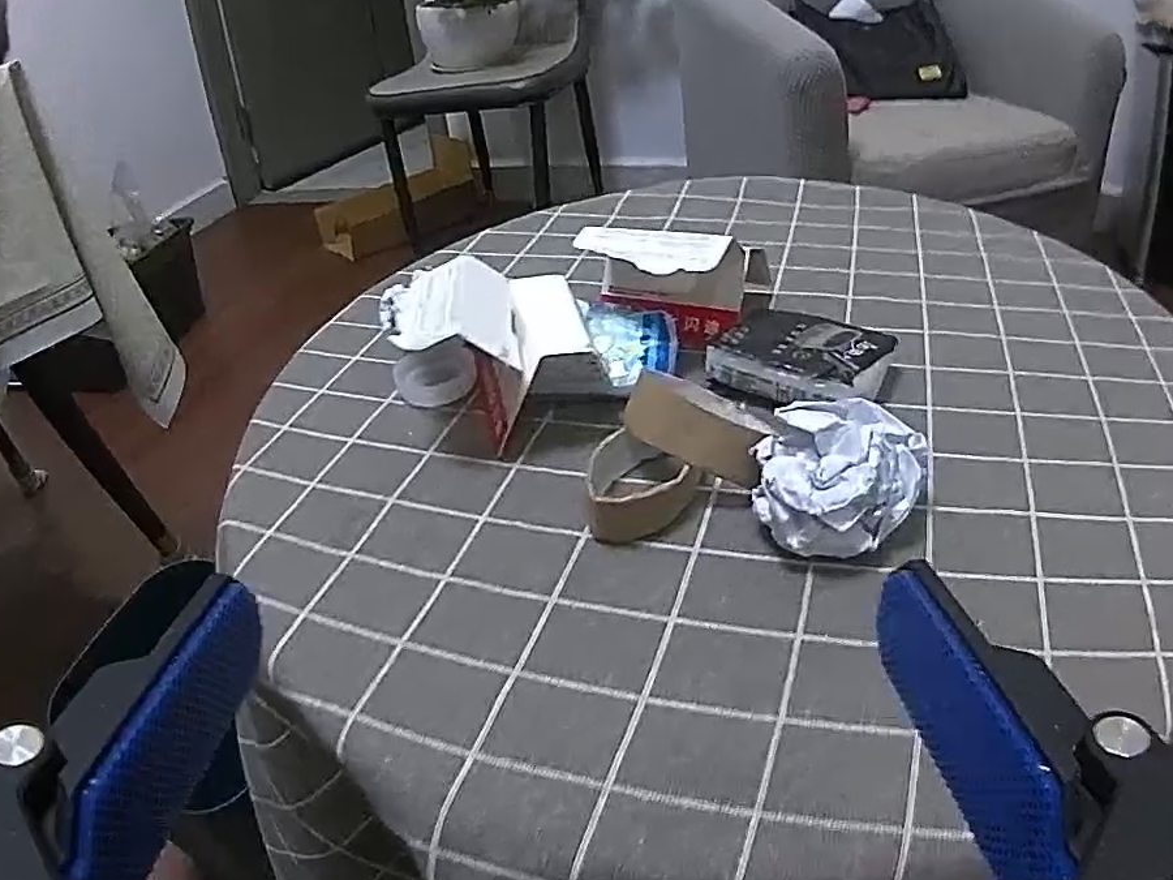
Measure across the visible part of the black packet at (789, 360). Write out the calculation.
True span ≈ 7.8 cm
Edges: (707, 348), (885, 375)
Span in pixels = √((885 - 707)² + (375 - 348)²) = 180 px
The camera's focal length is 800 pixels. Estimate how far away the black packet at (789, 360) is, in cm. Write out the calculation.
Depth = focal length · true span / span in pixels = 800 · 7.8 / 180 = 34.7 cm
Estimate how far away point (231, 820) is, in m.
0.429
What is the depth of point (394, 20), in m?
2.844
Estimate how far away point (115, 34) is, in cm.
194.8
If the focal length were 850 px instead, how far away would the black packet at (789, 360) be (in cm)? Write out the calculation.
Depth = focal length · true span / span in pixels = 850 · 7.8 / 180 = 36.8 cm
